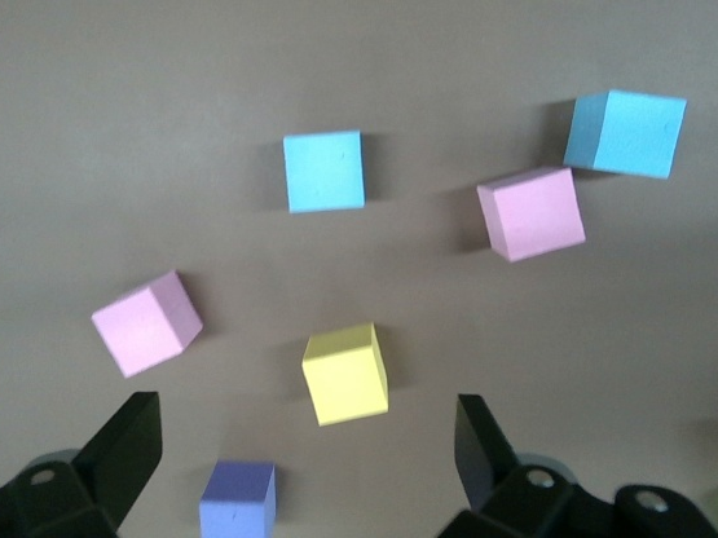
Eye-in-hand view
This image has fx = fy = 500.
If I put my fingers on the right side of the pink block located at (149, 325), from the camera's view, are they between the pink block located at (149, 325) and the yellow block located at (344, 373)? yes
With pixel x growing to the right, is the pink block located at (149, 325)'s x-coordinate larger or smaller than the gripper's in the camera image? smaller
